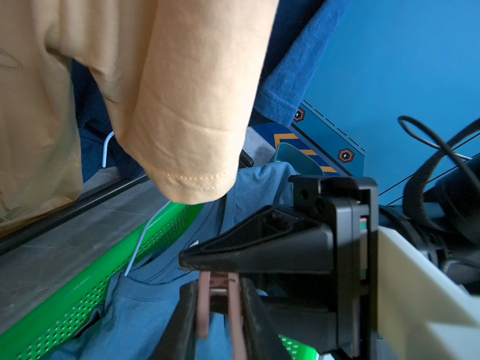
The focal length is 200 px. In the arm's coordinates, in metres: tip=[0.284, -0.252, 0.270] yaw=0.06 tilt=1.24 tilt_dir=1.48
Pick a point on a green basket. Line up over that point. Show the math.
Green basket: pixel (49, 325)
Going straight down, the gripper lands at: (208, 298)
Error right in the picture: about -0.096 m
Error up in the picture: about 0.004 m
Picture right, in the arm's axes = (cos(yaw), sin(yaw)) = (cos(0.06), sin(0.06)) = (0.998, 0.060)
Picture up, in the arm's axes = (-sin(yaw), cos(yaw)) = (-0.060, 0.998)
Move = error right * picture right + error up * picture up = -0.096 * (0.998, 0.060) + 0.004 * (-0.060, 0.998) = (-0.096, -0.002) m
New position = tip + move = (0.284, -0.252) + (-0.096, -0.002) = (0.188, -0.254) m
Distance to move = sqrt((-0.096)^2 + (-0.002)^2) = 0.096 m
Lined up before the move (within 0.02 m)? 0.096 >= 0.02, so no
